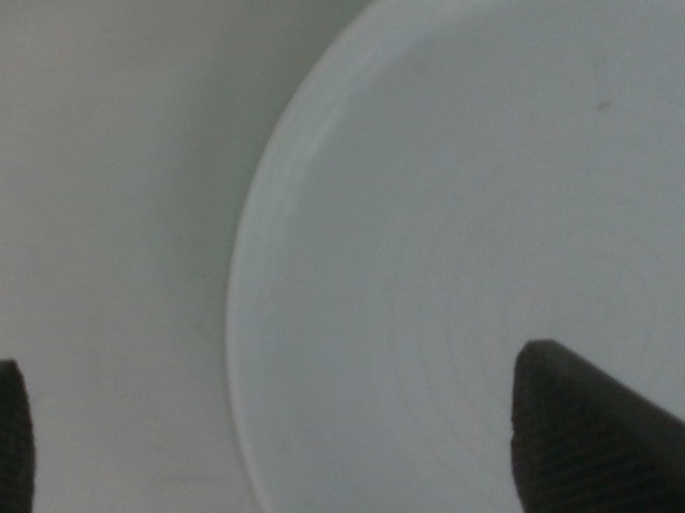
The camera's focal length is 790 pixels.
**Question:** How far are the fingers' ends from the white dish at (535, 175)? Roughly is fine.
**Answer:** 0.11 meters

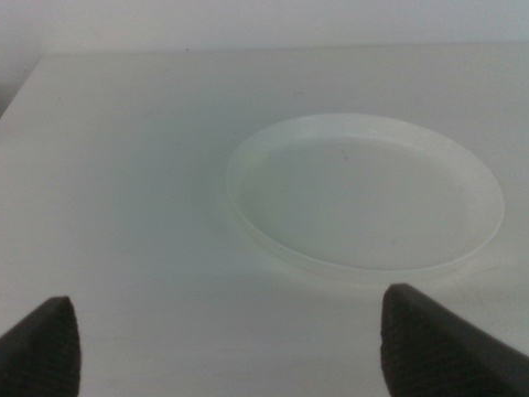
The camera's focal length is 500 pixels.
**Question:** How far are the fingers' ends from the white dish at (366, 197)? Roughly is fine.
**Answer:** 0.27 meters

